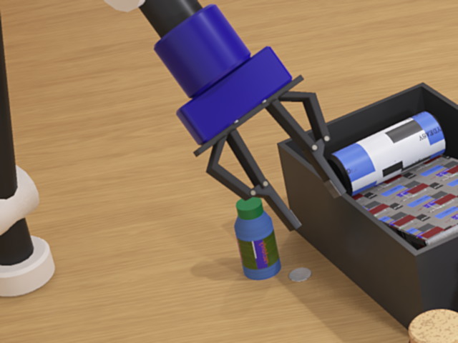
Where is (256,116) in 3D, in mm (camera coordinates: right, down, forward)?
(37, -74, 2254)

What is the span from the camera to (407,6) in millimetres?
2450

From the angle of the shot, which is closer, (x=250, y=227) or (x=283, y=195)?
(x=250, y=227)

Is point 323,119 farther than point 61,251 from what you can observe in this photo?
No

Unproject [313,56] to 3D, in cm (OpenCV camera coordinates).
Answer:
(11.9, -16.2, 237.0)

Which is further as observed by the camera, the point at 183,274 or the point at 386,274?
the point at 183,274

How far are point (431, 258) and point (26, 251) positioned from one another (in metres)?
0.520

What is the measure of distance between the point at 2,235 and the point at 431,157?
0.504 metres

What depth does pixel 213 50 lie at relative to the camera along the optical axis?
1.560 m

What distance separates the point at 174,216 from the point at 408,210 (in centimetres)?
35.7

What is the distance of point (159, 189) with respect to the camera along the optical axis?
213.8 cm

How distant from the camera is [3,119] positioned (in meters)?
1.868

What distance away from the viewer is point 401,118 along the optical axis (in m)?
2.002

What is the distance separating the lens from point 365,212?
5.858ft

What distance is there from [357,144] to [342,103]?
13.33 inches

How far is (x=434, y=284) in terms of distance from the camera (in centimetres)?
172.8

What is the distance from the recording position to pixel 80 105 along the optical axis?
237.2 centimetres
